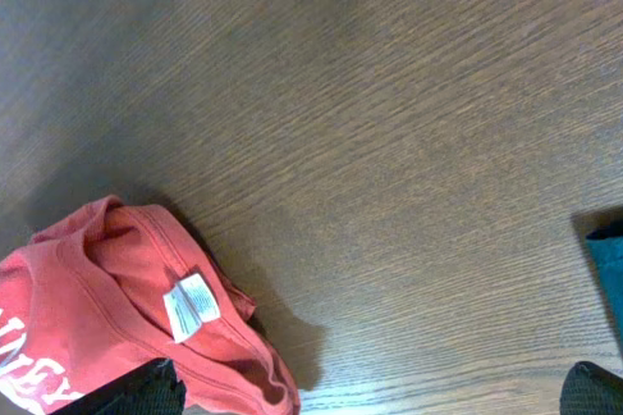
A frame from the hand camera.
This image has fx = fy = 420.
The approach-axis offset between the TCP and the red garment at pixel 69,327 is 136 millimeters.
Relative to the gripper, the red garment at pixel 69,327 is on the left.
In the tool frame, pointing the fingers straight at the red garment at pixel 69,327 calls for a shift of 190 millimeters to the left and 92 millimeters down.
